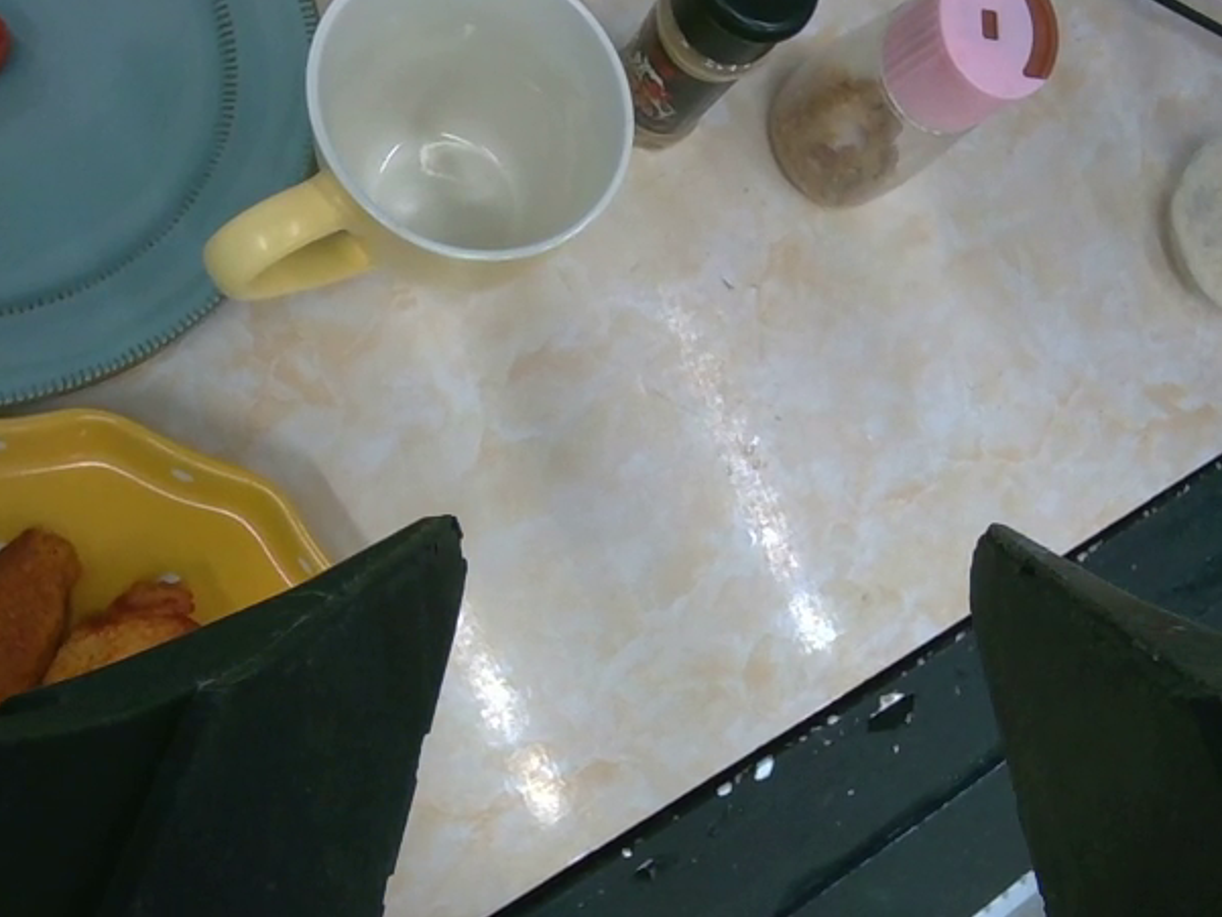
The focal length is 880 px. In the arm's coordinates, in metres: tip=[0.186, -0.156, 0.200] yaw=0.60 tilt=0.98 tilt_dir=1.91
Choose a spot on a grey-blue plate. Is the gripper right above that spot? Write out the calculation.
Grey-blue plate: pixel (25, 210)
Where the gripper would land: (528, 514)
Gap right in the image: about -0.156 m
Gap up in the image: about 0.094 m
Image right, in the arm's axes = (cos(yaw), sin(yaw)) = (cos(0.60), sin(0.60)) = (0.825, 0.565)
Image up, in the arm's axes = (-sin(yaw), cos(yaw)) = (-0.565, 0.825)
Move = gap right * image right + gap up * image up = -0.156 * (0.825, 0.565) + 0.094 * (-0.565, 0.825) = (-0.182, -0.011) m
New position = tip + move = (0.186, -0.156) + (-0.182, -0.011) = (0.004, -0.167) m
Length of the move = sqrt((-0.182)^2 + (-0.011)^2) = 0.182 m
Lined up (within 0.02 m)? 0.182 >= 0.02, so no
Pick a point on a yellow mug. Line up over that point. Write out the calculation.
Yellow mug: pixel (462, 72)
Where the gripper would land: (528, 514)
Gap right in the image: about -0.032 m
Gap up in the image: about 0.138 m
Image right, in the arm's axes = (cos(yaw), sin(yaw)) = (cos(0.60), sin(0.60)) = (0.825, 0.565)
Image up, in the arm's axes = (-sin(yaw), cos(yaw)) = (-0.565, 0.825)
Move = gap right * image right + gap up * image up = -0.032 * (0.825, 0.565) + 0.138 * (-0.565, 0.825) = (-0.104, 0.096) m
New position = tip + move = (0.186, -0.156) + (-0.104, 0.096) = (0.082, -0.060) m
Length of the move = sqrt((-0.104)^2 + 0.096^2) = 0.142 m
Lined up to begin with (within 0.02 m)? 0.142 >= 0.02, so no
